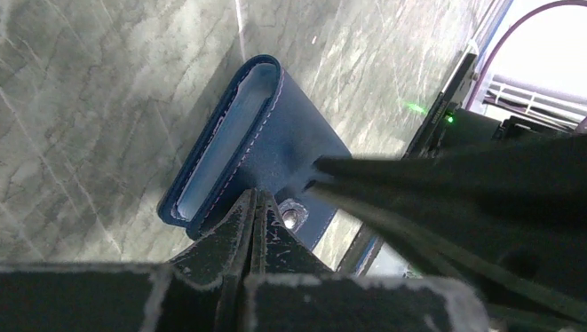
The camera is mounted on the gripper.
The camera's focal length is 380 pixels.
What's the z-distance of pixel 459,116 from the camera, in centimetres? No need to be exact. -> around 45 centimetres
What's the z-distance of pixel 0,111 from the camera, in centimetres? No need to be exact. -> around 9 centimetres
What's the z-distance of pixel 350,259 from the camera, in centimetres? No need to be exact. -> around 41 centimetres
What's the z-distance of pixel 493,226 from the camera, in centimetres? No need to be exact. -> around 12 centimetres
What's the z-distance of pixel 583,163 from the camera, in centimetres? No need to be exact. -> around 11 centimetres
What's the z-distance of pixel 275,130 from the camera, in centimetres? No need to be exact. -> around 14 centimetres
